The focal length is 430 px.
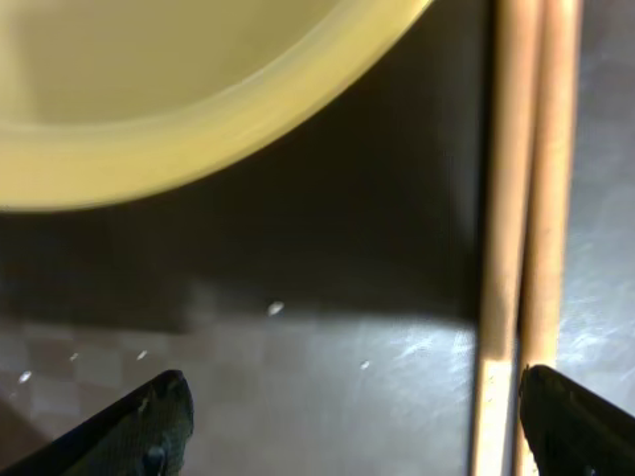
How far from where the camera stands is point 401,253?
10.3 cm

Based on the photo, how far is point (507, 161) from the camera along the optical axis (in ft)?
0.300

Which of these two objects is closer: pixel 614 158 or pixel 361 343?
pixel 614 158

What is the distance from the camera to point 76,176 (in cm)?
9.9

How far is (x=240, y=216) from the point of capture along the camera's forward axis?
0.103m

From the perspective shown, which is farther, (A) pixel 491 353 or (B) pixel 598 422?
(A) pixel 491 353

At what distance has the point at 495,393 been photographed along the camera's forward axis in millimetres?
113

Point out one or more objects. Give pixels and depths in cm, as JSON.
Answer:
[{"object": "chopsticks", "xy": [527, 198], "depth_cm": 9.5}]

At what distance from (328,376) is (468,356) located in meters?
0.038

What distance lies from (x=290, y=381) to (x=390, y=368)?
28 millimetres

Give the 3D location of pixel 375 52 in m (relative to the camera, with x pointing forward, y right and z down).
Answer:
(0.087, 0.012, -0.038)

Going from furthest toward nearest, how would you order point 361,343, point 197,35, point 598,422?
point 361,343
point 197,35
point 598,422

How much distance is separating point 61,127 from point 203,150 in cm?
3.2

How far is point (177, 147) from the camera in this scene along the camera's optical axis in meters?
0.096

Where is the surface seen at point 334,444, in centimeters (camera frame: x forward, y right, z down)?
(12.4, 0.5, 6.0)

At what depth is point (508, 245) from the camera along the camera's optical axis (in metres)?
0.098

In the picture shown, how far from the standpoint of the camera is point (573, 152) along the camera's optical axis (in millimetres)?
91

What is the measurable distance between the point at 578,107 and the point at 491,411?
8.1 centimetres
